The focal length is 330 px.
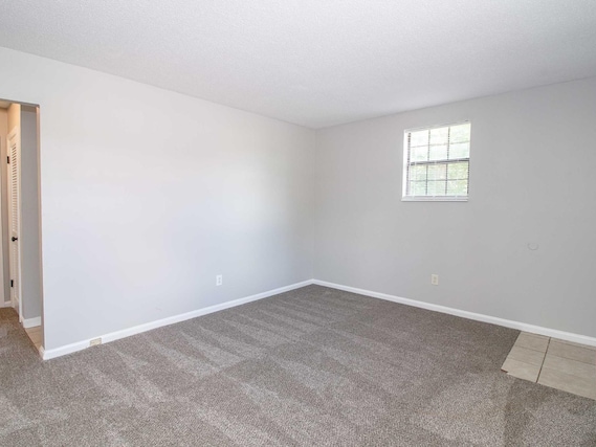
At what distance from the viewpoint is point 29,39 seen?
2331 millimetres

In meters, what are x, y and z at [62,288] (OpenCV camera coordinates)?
(-2.03, 0.56, 2.82)

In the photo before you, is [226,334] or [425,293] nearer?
[226,334]

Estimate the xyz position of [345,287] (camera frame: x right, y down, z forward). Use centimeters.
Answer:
(70, 96, 503)

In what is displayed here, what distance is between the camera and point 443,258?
4.08 metres

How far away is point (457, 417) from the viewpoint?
2080 mm

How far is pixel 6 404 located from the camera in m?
2.11

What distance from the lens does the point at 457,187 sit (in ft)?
13.1

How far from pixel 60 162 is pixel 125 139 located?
0.59 metres

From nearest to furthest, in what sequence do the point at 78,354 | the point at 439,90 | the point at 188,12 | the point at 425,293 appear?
the point at 188,12, the point at 78,354, the point at 439,90, the point at 425,293

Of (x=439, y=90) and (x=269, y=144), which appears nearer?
(x=439, y=90)

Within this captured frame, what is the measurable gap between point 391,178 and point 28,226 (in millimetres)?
4234

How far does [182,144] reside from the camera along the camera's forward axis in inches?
141

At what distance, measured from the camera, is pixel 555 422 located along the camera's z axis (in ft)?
6.74

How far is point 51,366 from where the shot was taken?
261 centimetres

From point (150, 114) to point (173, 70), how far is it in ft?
1.96

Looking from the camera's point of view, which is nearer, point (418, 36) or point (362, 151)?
point (418, 36)

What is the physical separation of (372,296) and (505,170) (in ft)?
7.38

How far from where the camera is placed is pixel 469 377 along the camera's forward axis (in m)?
2.57

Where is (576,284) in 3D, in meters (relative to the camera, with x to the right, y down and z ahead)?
(2.65, 0.58, 3.26)

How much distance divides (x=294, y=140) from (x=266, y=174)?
31.2 inches

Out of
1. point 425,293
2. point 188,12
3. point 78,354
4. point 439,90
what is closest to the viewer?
point 188,12

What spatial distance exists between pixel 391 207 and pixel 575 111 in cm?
204
